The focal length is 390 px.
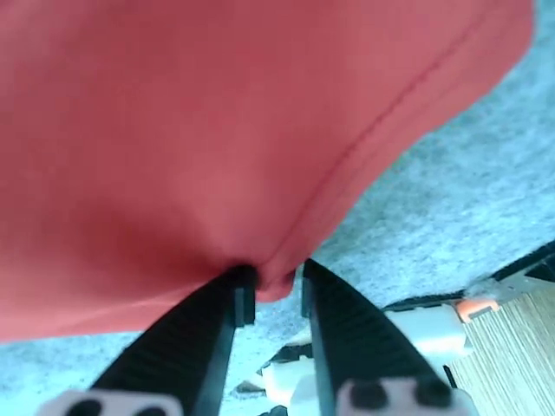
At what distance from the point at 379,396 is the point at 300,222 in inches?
1.91

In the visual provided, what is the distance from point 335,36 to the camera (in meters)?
0.070

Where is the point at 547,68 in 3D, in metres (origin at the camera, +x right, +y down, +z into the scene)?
(0.059, -0.031, 0.085)

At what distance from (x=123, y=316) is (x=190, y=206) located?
0.164 feet

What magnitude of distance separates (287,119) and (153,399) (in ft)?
0.201

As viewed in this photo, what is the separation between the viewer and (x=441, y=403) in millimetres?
74

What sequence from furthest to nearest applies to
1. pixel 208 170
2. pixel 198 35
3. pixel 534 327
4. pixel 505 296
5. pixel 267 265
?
pixel 534 327, pixel 505 296, pixel 267 265, pixel 208 170, pixel 198 35

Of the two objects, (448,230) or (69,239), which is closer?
(69,239)

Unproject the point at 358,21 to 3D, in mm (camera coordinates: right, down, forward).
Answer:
(14, -33, 68)

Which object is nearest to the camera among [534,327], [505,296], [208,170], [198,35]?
[198,35]

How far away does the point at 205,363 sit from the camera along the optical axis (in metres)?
0.087

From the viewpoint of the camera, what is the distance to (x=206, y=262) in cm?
11.5

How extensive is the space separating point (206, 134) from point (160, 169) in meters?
0.014

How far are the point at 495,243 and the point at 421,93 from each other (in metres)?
0.093

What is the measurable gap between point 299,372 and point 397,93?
0.529ft

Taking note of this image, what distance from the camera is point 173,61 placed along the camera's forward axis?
68 millimetres

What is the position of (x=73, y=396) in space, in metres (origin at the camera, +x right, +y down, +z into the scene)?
(-0.038, 0.035, 0.074)

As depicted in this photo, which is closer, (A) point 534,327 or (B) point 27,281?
(B) point 27,281

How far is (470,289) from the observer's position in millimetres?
172

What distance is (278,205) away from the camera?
0.336 feet

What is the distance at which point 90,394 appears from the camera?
75 mm

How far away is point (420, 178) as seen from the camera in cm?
10.6

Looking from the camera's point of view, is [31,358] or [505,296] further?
[505,296]
